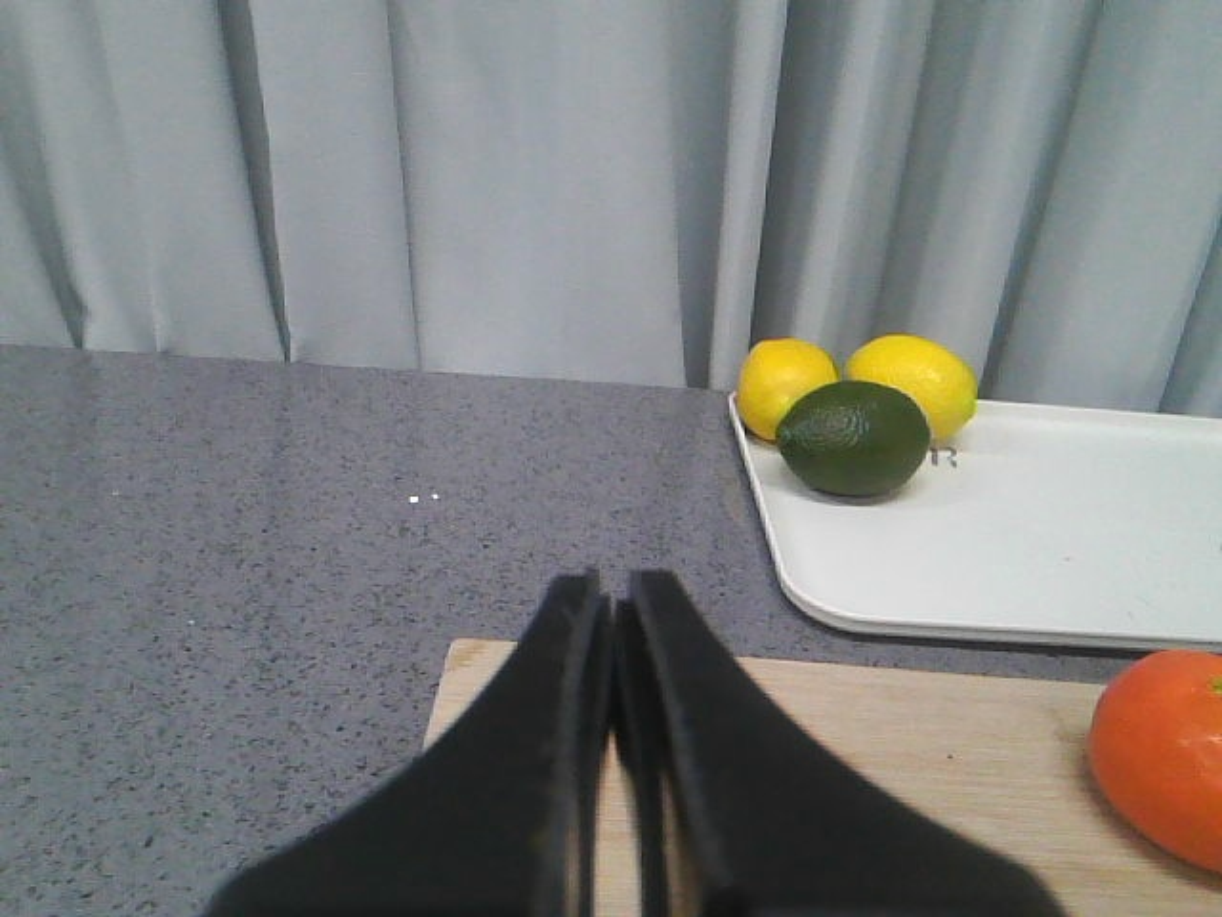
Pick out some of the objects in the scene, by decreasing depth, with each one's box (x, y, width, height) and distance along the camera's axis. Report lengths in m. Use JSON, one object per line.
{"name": "yellow lemon", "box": [846, 334, 132, 107], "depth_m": 0.575}
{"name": "yellow lemon", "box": [735, 338, 103, 103], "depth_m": 0.574}
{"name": "white tray", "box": [729, 395, 493, 255], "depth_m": 0.528}
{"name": "wooden cutting board", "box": [426, 640, 796, 277], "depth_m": 0.337}
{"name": "orange-red tomato", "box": [1088, 650, 134, 221], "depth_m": 0.298}

